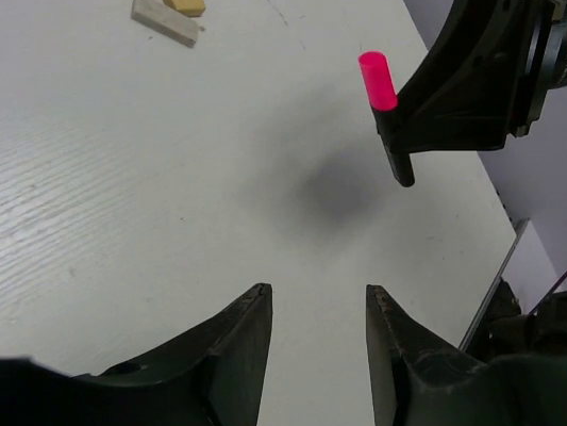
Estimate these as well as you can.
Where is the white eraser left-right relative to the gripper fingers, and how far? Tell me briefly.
Close to 15 centimeters left.
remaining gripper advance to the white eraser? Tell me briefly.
29 centimeters along the approach axis.
